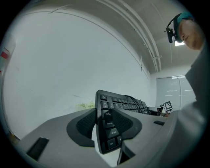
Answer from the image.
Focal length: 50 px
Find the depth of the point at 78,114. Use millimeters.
72 mm
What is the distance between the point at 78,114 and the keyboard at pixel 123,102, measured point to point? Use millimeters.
123 mm
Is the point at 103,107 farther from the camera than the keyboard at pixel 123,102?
no
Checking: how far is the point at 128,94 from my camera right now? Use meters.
0.784 m
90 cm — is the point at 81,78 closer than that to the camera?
yes
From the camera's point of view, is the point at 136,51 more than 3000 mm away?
no
